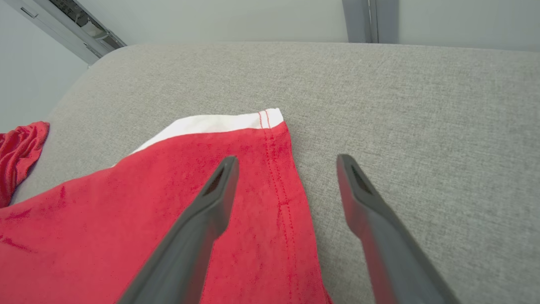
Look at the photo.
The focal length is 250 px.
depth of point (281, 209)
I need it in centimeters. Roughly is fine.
~16 centimetres
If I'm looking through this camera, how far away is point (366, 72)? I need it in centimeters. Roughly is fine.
~21 centimetres
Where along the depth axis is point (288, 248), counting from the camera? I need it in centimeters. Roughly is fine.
~14 centimetres
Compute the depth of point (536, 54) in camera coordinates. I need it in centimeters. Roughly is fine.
~16 centimetres
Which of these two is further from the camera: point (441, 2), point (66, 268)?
point (441, 2)
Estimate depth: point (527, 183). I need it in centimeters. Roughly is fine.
~12 centimetres
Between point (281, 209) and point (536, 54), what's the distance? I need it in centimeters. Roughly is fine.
~21 centimetres
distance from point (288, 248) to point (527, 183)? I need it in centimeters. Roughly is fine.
~13 centimetres
